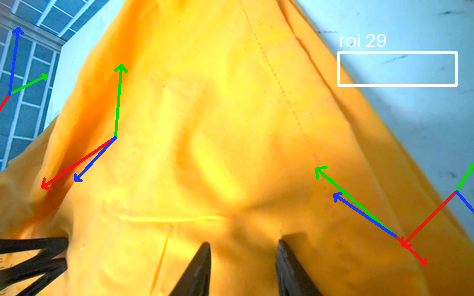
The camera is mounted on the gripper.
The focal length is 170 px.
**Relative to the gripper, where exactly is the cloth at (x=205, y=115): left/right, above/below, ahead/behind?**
2.4 centimetres to the left, 5.5 centimetres up, 5.9 centimetres forward.

